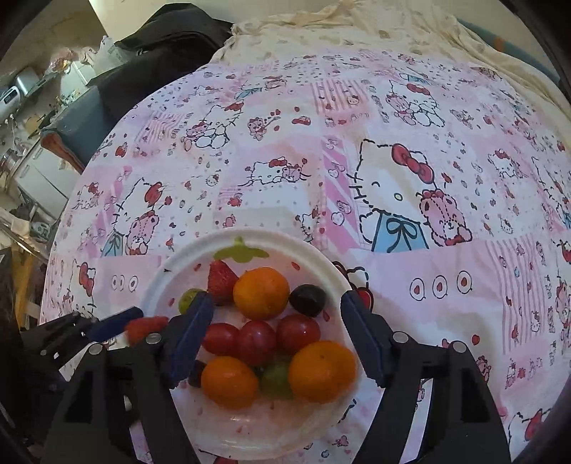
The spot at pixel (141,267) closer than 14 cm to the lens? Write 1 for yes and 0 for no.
0

